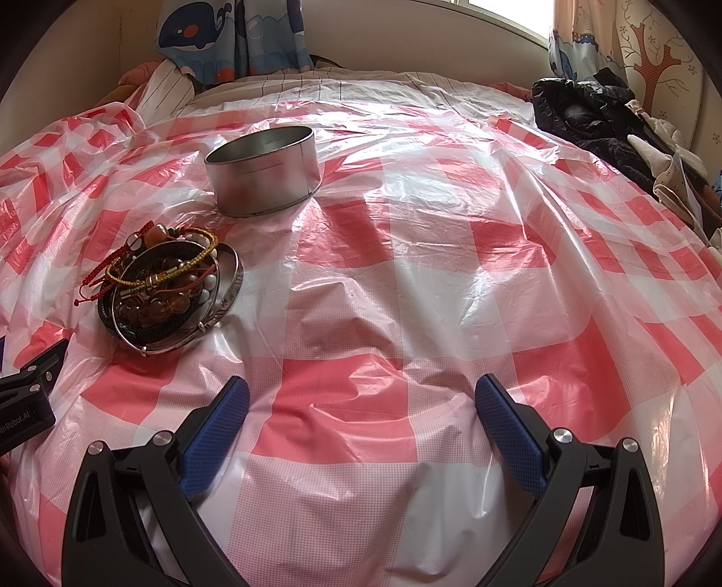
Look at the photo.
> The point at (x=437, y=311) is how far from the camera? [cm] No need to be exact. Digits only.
13
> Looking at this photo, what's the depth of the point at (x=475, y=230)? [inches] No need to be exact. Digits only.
7
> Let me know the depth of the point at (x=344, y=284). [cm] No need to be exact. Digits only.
14
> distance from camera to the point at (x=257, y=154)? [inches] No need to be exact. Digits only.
9
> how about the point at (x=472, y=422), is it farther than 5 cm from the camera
Yes
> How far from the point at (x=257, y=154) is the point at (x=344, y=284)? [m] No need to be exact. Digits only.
0.19
